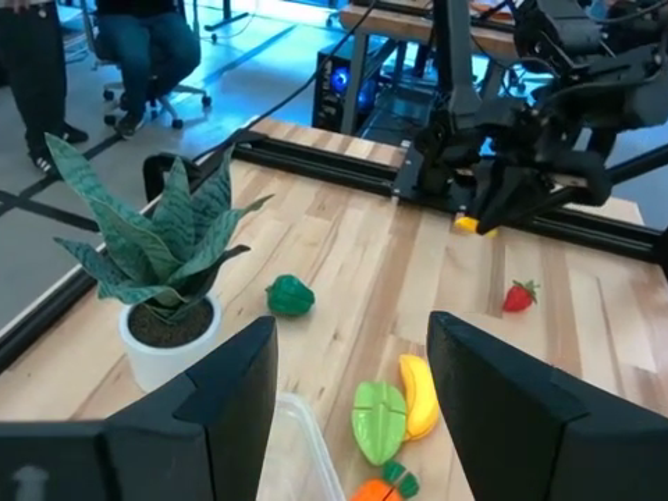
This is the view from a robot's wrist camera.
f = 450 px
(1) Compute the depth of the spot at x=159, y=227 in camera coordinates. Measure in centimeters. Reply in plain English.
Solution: From the lens, the spot at x=159, y=227 is about 38.1 cm away.
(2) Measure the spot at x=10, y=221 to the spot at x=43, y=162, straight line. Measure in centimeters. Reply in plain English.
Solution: From the spot at x=10, y=221 to the spot at x=43, y=162 it is 45.3 cm.
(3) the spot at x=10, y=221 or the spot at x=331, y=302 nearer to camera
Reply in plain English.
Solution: Between the spot at x=10, y=221 and the spot at x=331, y=302, the one that comes first in depth is the spot at x=331, y=302.
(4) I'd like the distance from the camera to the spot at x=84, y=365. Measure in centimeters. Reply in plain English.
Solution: In camera coordinates, the spot at x=84, y=365 has a depth of 45.4 cm.
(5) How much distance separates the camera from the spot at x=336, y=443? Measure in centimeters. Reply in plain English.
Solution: The spot at x=336, y=443 is at a depth of 42.6 cm.
